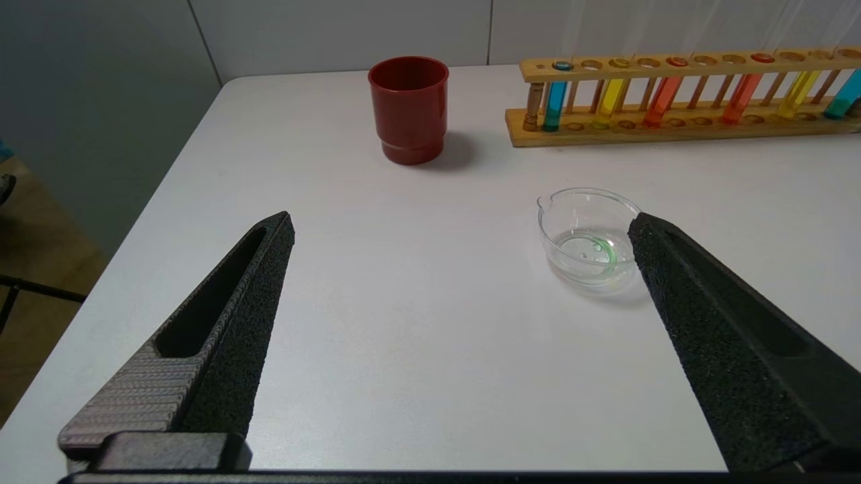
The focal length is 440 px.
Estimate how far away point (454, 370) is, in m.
0.306
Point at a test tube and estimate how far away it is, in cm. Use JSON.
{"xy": [796, 91], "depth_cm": 46.7}
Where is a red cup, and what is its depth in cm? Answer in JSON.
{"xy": [407, 79], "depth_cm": 47.9}
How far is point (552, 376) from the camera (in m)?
0.301
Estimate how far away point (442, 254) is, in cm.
38.2
